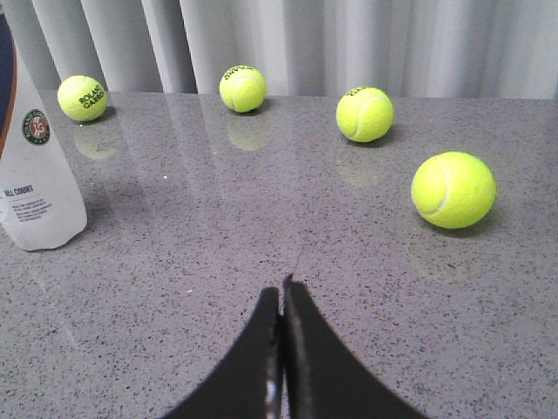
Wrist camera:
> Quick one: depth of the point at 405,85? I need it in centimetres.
The point at 405,85 sits about 66.2 centimetres away.
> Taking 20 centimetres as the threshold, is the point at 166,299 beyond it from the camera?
yes
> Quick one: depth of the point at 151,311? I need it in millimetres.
I'd estimate 336 millimetres.
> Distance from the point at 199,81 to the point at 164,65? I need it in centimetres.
The distance is about 6.4 centimetres.
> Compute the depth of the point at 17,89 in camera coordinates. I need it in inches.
Estimated at 13.1 inches.
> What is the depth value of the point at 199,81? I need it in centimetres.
Somewhere near 73.4 centimetres.
